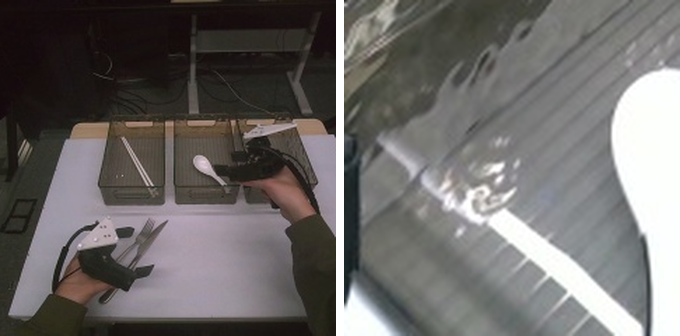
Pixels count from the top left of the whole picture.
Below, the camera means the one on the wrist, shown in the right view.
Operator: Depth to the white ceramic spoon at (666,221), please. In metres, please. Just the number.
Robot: 0.227
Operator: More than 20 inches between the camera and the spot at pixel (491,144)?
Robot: no
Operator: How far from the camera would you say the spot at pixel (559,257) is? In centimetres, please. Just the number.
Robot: 24.0
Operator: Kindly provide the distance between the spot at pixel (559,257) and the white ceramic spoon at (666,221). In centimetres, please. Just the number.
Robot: 4.1
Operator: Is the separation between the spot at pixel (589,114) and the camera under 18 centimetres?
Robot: no
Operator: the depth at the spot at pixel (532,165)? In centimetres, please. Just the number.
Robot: 26.5
